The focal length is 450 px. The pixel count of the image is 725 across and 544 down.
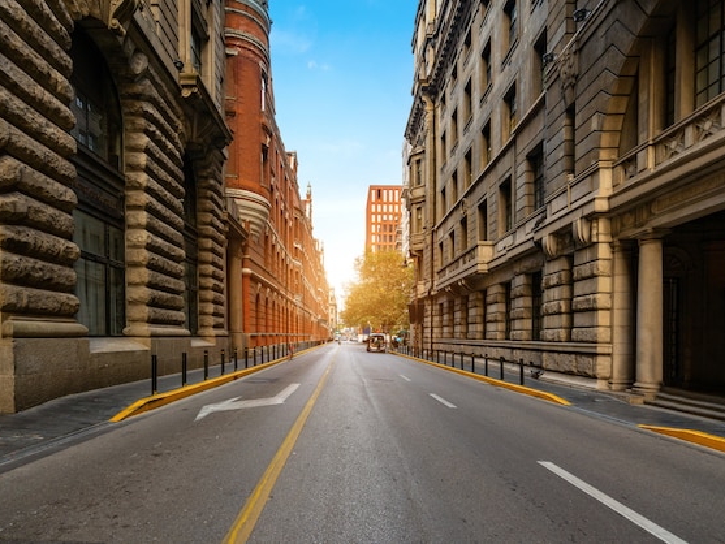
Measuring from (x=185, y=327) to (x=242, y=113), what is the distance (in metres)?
16.0

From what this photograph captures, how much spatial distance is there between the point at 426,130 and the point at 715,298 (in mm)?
31710

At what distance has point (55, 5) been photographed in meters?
9.48

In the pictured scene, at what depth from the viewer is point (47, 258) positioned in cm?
901

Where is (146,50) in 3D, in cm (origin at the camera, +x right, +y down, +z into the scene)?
(-662, -679, 1360)

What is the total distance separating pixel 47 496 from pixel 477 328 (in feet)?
77.6

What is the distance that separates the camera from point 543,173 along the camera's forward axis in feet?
58.1

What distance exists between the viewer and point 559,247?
15.5m

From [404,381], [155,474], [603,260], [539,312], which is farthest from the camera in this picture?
[539,312]

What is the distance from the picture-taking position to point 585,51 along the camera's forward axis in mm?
14575

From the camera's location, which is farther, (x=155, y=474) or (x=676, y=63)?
(x=676, y=63)

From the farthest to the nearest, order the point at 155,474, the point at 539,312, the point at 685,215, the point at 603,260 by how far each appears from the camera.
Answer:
the point at 539,312 > the point at 603,260 > the point at 685,215 > the point at 155,474

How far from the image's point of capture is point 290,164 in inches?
2355

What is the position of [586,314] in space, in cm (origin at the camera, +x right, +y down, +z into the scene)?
(671, 127, 1373)

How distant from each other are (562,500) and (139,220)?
520 inches

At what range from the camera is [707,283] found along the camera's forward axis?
13.4 metres

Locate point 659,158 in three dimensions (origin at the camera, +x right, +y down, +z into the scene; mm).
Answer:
(7356, -2825, 11393)

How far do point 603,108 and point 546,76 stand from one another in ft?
14.1

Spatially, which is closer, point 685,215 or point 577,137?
point 685,215

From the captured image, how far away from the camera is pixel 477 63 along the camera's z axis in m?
27.0

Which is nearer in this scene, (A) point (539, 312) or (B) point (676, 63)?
(B) point (676, 63)

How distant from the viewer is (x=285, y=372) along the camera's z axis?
19.0 m

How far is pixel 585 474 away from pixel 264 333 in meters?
31.5
